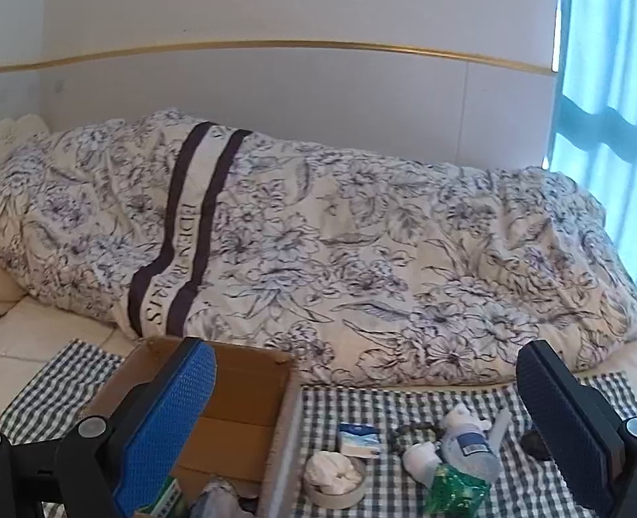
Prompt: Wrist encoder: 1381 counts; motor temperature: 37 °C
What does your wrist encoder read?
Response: My wrist encoder reads 1381 counts.

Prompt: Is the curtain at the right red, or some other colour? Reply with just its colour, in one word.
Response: Blue

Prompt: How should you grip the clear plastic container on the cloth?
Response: Gently, so it isn't crushed

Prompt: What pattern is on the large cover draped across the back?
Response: Dark flowers on a pale background

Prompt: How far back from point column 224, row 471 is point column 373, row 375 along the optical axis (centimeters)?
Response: 15.1 cm.

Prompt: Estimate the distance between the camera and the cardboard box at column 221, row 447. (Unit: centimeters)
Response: 53.9 cm.

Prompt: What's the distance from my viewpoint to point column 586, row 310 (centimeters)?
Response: 63.5 cm.

